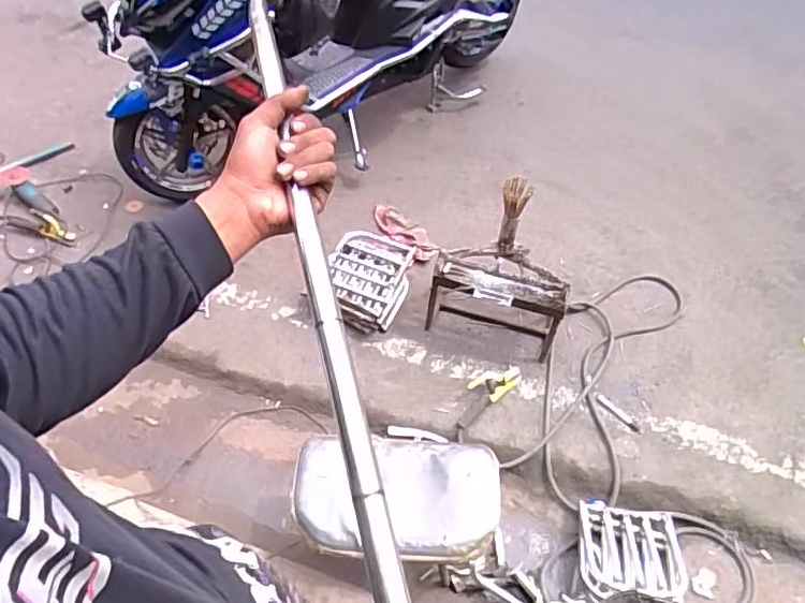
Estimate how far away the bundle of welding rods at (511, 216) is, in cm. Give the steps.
Opposite edges: (524, 178), (498, 249)
Real size ~ 22.5 cm
Size in pixels = sqrt((524 - 498)**2 + (249 - 178)**2) = 76 px
Focal length ~ 610 px
Depth = focal length * real size / size in pixels = 610 * 22.5 / 76 = 180.6 cm
